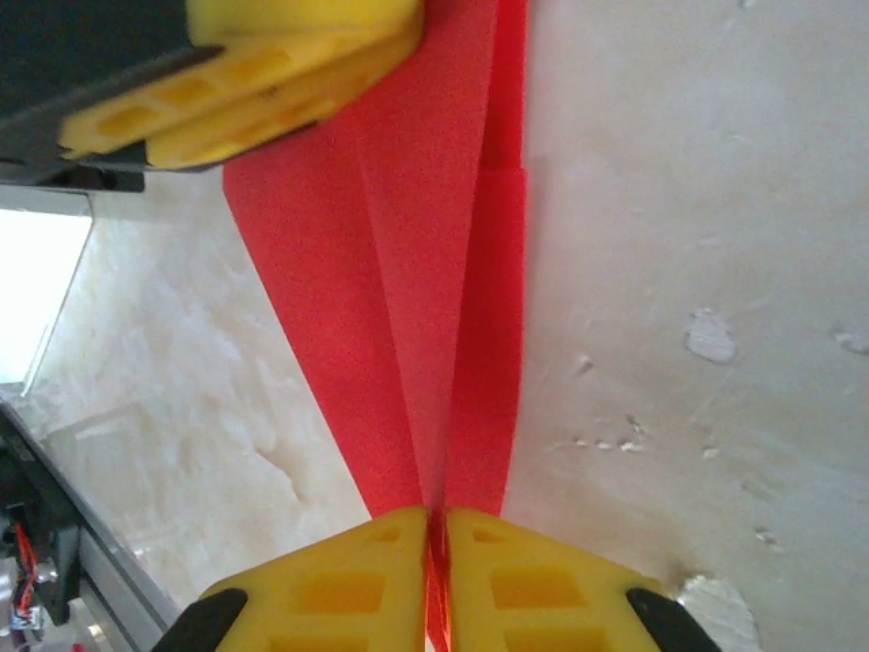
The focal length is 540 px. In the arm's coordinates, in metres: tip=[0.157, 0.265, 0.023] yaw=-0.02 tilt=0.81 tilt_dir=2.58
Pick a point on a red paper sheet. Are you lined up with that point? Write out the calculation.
Red paper sheet: pixel (382, 218)
Spot straight below the gripper: (489, 508)
Error right in the image ≈ -0.019 m
Error up in the image ≈ 0.058 m
Image right, in the arm's axes = (cos(yaw), sin(yaw)) = (cos(-0.02), sin(-0.02)) = (1.000, -0.020)
Image up, in the arm's axes = (-sin(yaw), cos(yaw)) = (0.020, 1.000)
Move = error right · image right + error up · image up = -0.019 · (1.000, -0.020) + 0.058 · (0.020, 1.000) = (-0.018, 0.058) m
New position = tip + move = (0.157, 0.265) + (-0.018, 0.058) = (0.139, 0.323) m
Length of the move = √((-0.018)² + 0.058²) = 0.061 m
Lined up (within 0.02 m)? 0.061 ≥ 0.02, so no
